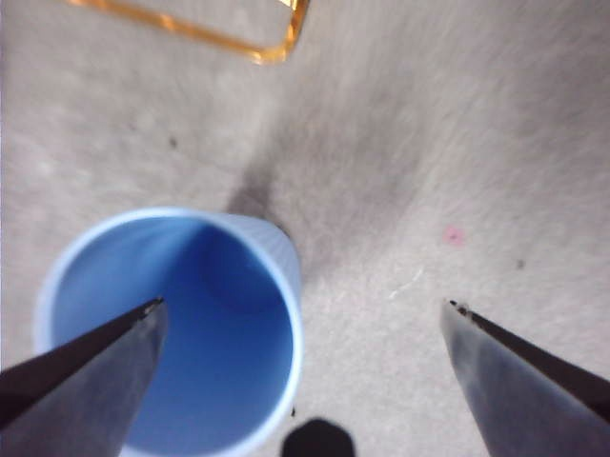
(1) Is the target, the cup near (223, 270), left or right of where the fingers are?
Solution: left
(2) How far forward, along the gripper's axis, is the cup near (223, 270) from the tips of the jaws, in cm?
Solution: 9.4 cm
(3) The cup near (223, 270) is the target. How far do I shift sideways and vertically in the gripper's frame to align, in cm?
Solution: 4.8 cm to the left and 3.4 cm down
